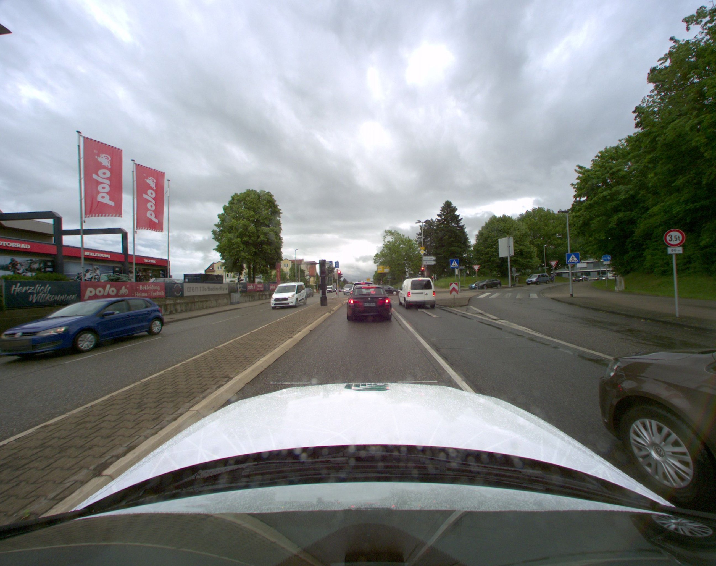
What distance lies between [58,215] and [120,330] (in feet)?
94.7

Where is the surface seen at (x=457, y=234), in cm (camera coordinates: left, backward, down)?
(-2194, -6225, -1081)

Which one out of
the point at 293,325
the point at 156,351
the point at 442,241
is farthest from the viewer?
the point at 442,241

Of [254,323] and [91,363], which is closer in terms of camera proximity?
[91,363]

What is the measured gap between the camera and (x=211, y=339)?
26.4ft

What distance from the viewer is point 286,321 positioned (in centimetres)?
1041

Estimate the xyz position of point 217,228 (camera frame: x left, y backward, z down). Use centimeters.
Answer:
(2278, -4189, -820)

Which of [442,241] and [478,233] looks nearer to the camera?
[478,233]

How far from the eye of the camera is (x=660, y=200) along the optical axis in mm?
18838

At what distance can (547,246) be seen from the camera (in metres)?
69.5

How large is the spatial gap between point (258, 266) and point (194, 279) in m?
8.72

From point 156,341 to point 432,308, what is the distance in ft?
42.1

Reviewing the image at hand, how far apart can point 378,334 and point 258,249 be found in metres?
40.8

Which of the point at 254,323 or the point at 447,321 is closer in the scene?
the point at 447,321

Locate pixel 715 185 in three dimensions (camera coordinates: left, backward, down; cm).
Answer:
(-2096, -1593, -562)

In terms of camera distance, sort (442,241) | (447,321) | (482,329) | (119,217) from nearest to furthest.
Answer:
(482,329)
(447,321)
(119,217)
(442,241)

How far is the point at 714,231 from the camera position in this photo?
1490cm

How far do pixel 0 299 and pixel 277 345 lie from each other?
35.7 feet

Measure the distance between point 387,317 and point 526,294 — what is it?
19078mm

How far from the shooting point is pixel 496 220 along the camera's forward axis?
5840 centimetres

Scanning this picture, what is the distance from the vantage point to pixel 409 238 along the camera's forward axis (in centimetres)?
6049

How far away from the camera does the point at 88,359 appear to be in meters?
6.35

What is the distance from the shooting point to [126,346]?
25.7 ft
